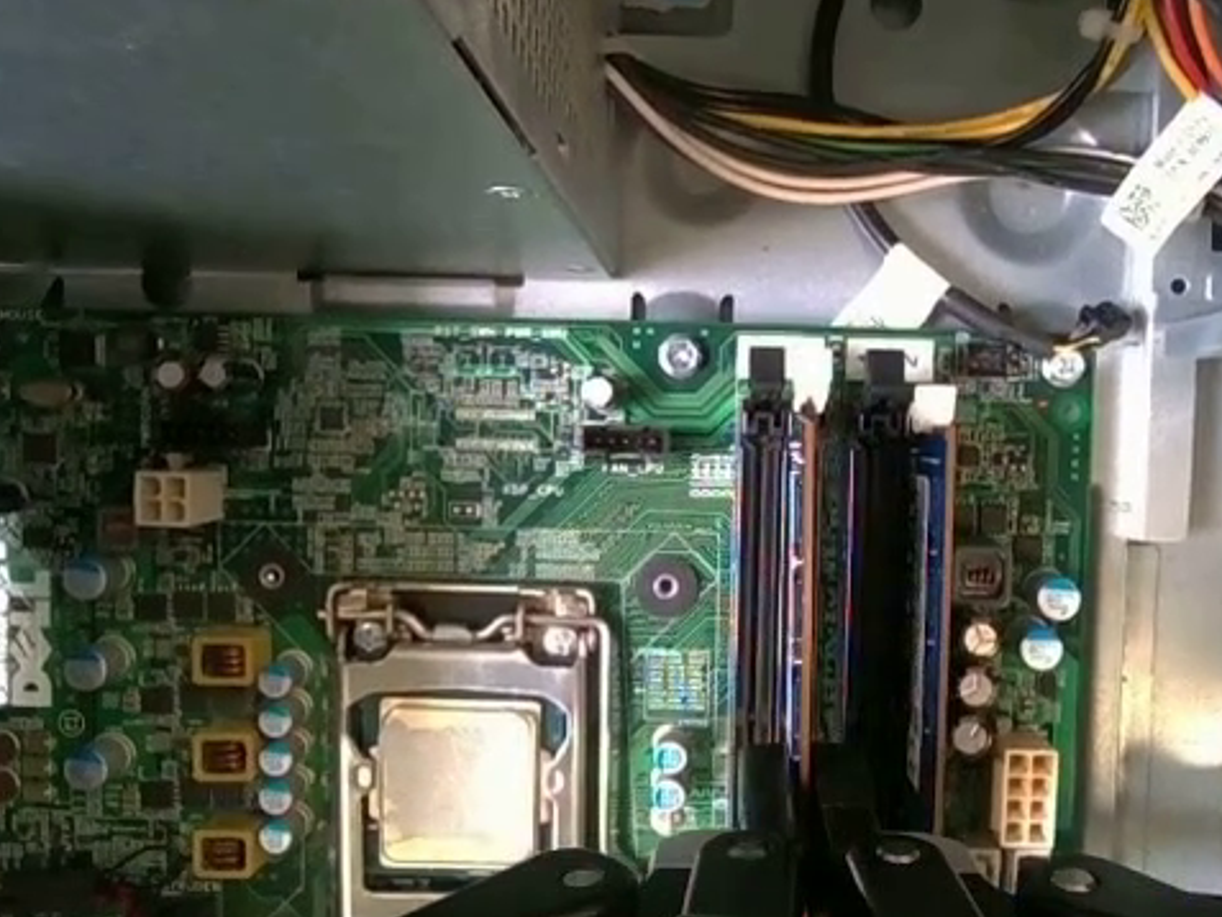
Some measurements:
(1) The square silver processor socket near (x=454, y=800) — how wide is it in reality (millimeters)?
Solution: 31 mm
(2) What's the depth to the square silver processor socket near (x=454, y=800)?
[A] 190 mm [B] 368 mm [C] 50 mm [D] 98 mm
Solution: [A]
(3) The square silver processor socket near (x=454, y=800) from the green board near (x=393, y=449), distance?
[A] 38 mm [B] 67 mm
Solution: [B]
